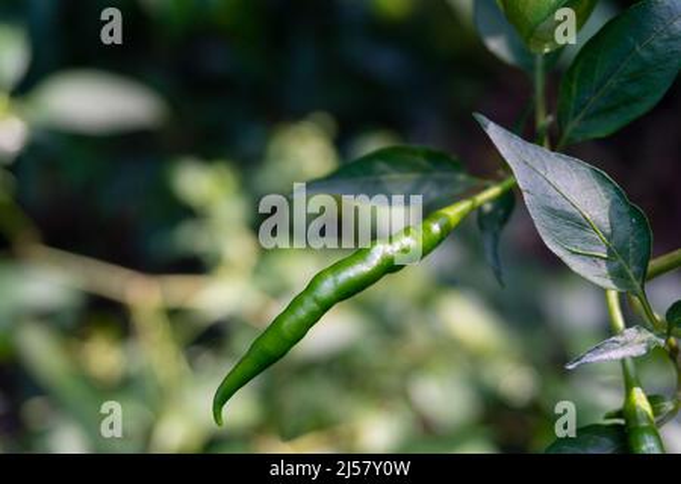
[request] How wide should I open the fingers to get around the green chili pepper at (344, 288)? Answer in a sentence.
[reply] From the image, the width of the green chili pepper at (344, 288) is estimated at 0.8 cm.
[request] How long would the green chili pepper at (344, 288) be if I held it up to a ruler? Answer in a sentence.
[reply] The maximum extent of the green chili pepper at (344, 288) is roughly 8.9 cm.
